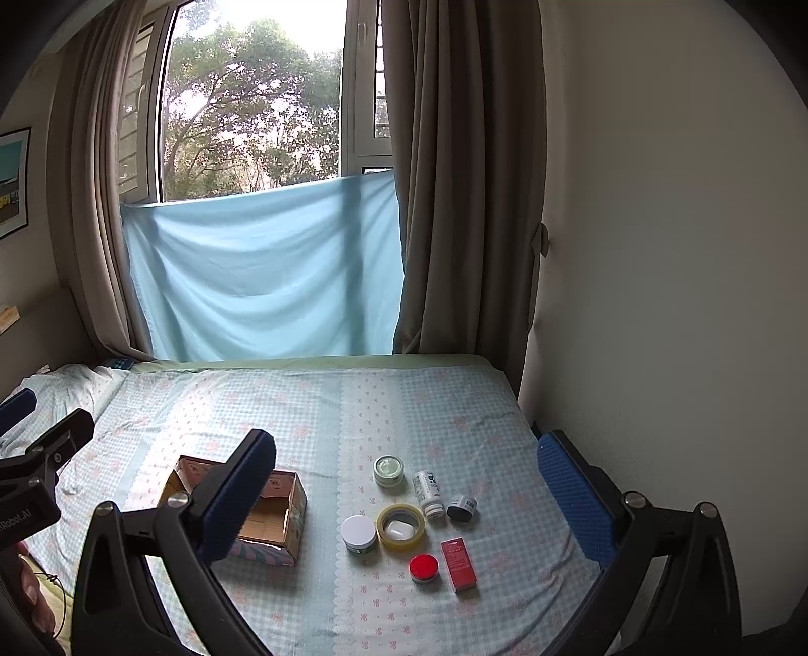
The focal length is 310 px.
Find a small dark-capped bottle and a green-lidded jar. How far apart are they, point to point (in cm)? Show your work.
Small dark-capped bottle: pixel (461, 506), depth ≈ 55.6 cm
Green-lidded jar: pixel (390, 470), depth ≈ 65.3 cm
Gap across the image ≈ 15.4 cm
Depth gap = 65.3 − 55.6 = 9.7 cm
Straight-line distance = √(gap across the image² + depth gap²) = √(15.4² + 9.7²) = 18.2 cm
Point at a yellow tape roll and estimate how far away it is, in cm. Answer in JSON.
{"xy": [400, 526], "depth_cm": 55.2}
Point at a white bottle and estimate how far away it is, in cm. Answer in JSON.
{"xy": [427, 492], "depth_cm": 59.7}
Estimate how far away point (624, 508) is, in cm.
6.1
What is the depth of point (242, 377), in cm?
96.6
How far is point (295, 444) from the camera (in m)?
0.745
